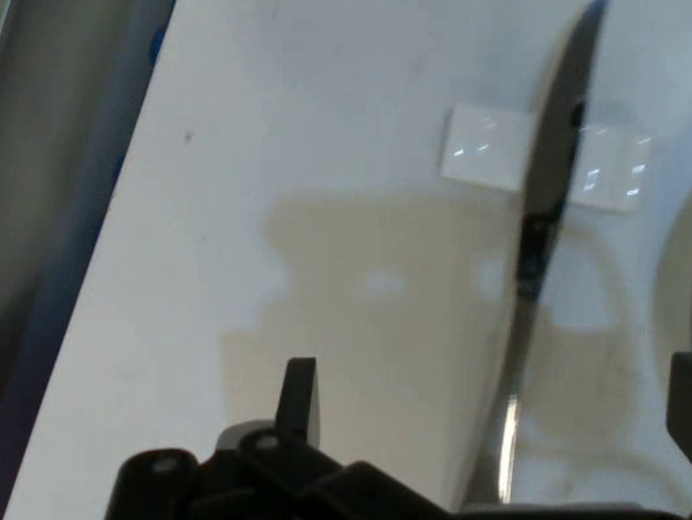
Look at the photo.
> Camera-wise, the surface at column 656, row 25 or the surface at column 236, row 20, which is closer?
surface at column 656, row 25
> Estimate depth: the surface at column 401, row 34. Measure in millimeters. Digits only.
323
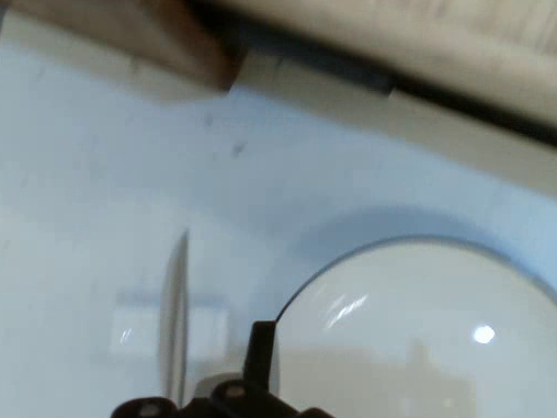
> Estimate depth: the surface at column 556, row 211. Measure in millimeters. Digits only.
370
